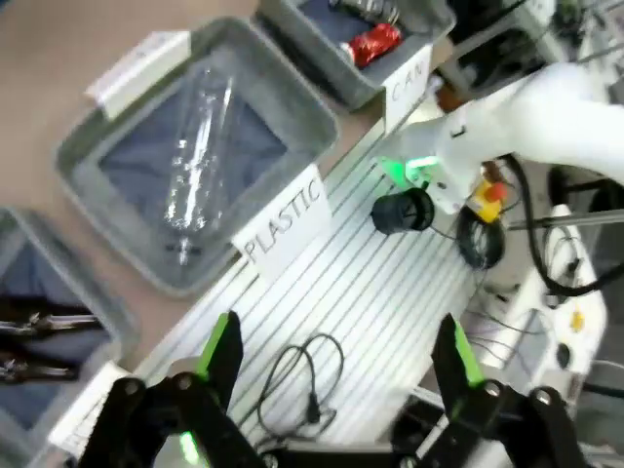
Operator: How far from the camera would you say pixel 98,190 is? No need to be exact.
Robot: about 0.37 m
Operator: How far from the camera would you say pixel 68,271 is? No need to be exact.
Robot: about 0.30 m
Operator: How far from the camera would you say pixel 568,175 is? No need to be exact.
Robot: about 2.16 m
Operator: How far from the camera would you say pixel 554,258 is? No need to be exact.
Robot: about 0.81 m
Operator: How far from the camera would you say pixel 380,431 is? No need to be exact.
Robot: about 0.70 m
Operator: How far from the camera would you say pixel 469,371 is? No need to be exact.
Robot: about 0.10 m
